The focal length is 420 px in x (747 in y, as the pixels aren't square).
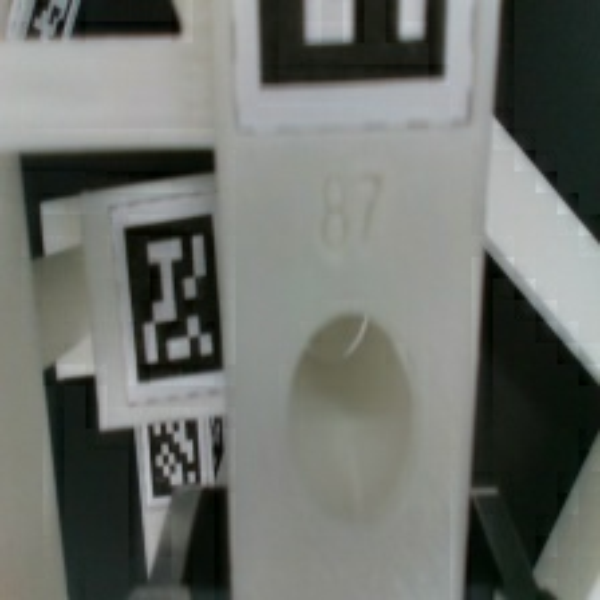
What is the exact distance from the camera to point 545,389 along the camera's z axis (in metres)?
0.19

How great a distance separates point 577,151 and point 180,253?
0.17 metres

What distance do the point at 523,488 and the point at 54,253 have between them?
19.3 centimetres

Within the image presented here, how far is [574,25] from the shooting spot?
173 mm

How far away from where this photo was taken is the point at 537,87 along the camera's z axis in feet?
0.58

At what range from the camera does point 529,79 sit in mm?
177

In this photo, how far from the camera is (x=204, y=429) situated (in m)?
0.18

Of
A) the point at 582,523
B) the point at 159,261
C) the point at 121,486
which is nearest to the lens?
the point at 159,261

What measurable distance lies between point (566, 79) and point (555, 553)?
0.383 ft

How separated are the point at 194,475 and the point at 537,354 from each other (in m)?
0.15

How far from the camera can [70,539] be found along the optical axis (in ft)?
0.70

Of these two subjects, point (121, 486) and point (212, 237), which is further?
point (121, 486)

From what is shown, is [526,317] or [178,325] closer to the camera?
[178,325]

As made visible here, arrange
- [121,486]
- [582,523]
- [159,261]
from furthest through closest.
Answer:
[121,486]
[582,523]
[159,261]

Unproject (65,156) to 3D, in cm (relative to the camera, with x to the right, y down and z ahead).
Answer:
(-10.9, -3.6, 19.4)

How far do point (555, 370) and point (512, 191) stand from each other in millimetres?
76

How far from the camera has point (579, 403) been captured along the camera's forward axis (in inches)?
7.42

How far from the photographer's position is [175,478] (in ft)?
0.59

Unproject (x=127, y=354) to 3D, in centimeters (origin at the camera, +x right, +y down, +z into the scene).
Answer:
(-4.1, 0.8, 9.9)

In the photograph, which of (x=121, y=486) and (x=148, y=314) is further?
(x=121, y=486)

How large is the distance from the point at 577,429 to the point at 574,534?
26 mm

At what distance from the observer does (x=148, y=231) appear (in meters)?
0.10

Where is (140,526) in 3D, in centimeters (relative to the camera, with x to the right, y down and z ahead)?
(-8.1, 6.4, 20.9)
